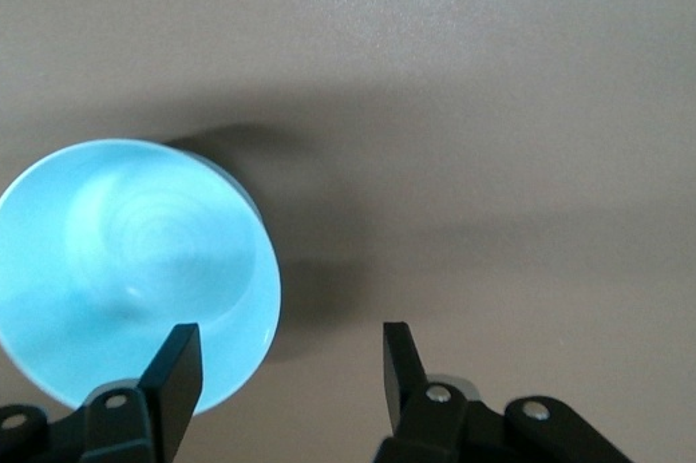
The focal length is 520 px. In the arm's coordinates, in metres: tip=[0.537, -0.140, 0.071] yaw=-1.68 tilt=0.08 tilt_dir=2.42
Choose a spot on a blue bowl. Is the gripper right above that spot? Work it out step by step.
Blue bowl: at (123, 283)
Going straight down, the gripper lands at: (310, 253)
Error right in the image ≈ -0.091 m
Error up in the image ≈ -0.014 m
Image right, in the arm's axes = (cos(yaw), sin(yaw)) = (cos(-1.68), sin(-1.68)) = (-0.109, -0.994)
Image up, in the arm's axes = (-sin(yaw), cos(yaw)) = (0.994, -0.109)
Move = error right × image right + error up × image up = -0.091 × (-0.109, -0.994) + (-0.014) × (0.994, -0.109) = (-0.004, 0.092) m
Goal = tip + move = (0.537, -0.140) + (-0.004, 0.092) = (0.533, -0.048) m
Length of the move = √((-0.004)² + 0.092²) = 0.092 m
Lined up (within 0.02 m)? 0.092 ≥ 0.02, so no
